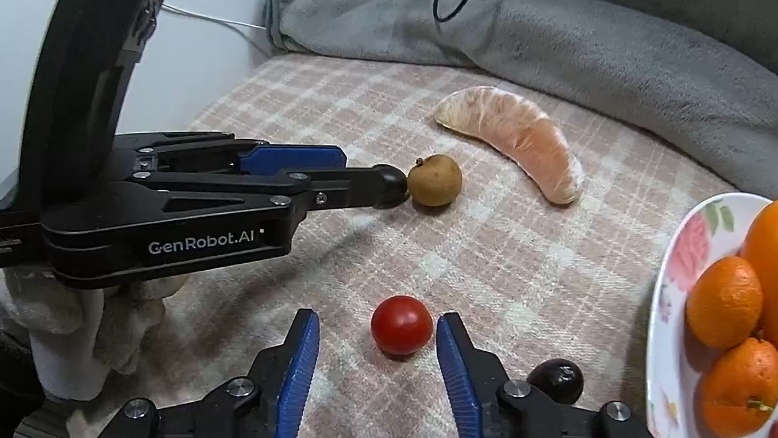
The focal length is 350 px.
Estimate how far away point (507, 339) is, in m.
0.140
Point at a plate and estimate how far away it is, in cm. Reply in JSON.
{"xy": [676, 248], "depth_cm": 10.7}
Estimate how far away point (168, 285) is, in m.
0.128
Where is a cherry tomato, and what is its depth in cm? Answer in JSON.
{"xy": [400, 325], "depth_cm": 13.7}
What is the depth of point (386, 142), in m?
0.232
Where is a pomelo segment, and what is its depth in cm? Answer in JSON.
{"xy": [516, 144], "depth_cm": 19.1}
